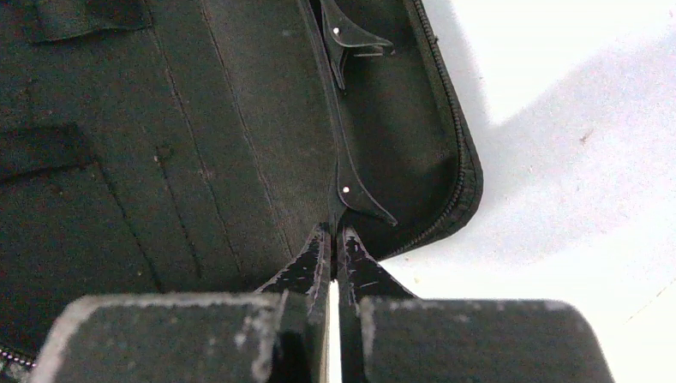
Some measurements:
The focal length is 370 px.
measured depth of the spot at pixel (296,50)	0.147 m
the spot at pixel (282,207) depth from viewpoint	0.150 m
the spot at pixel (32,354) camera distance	0.118 m
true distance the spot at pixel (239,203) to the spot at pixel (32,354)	0.082 m
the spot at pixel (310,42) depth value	0.145 m
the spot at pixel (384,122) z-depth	0.143 m
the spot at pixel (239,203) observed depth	0.151 m
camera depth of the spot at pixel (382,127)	0.143 m
